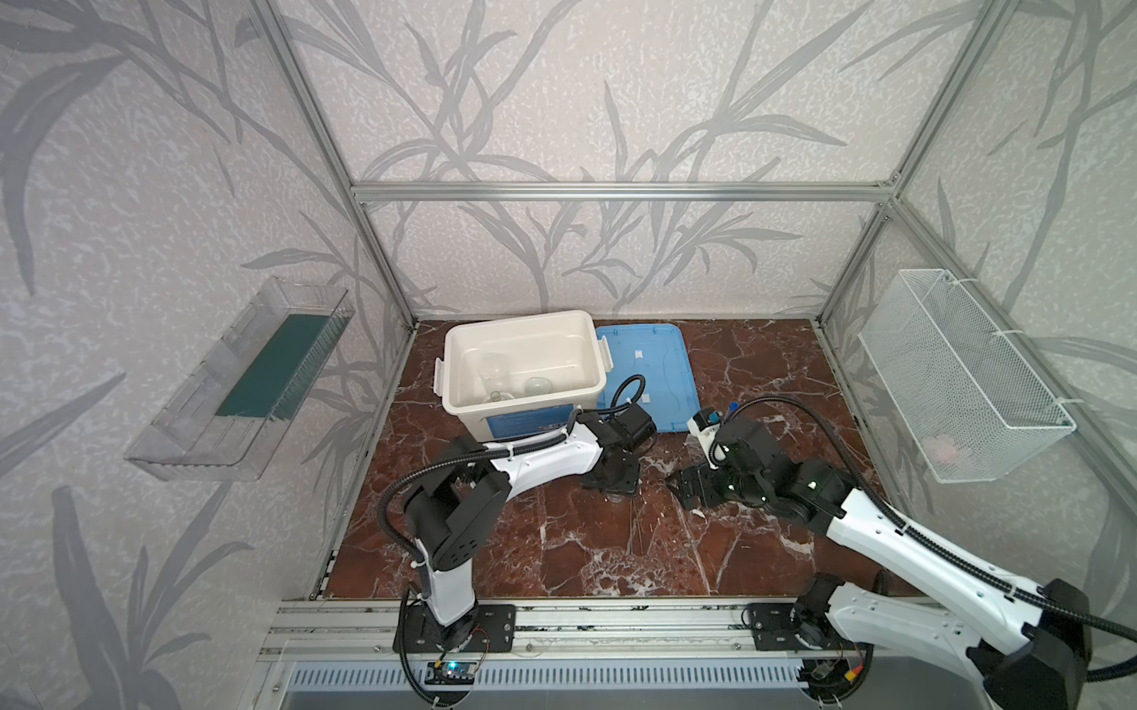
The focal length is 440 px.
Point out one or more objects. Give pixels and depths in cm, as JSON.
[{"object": "white plastic bin", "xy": [517, 376], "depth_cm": 112.7}, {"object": "glass petri dish", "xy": [538, 386], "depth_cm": 106.9}, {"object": "clear plastic beaker", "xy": [492, 370], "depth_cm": 101.8}]
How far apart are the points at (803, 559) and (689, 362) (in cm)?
49.8
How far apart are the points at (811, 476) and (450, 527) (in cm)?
43.1
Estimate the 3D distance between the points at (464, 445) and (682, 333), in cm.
79.9
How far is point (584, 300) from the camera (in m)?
1.23
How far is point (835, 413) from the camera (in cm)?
104.6
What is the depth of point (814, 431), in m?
1.01
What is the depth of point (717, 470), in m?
0.68
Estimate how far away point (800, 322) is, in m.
1.25
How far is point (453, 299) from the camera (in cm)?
123.4
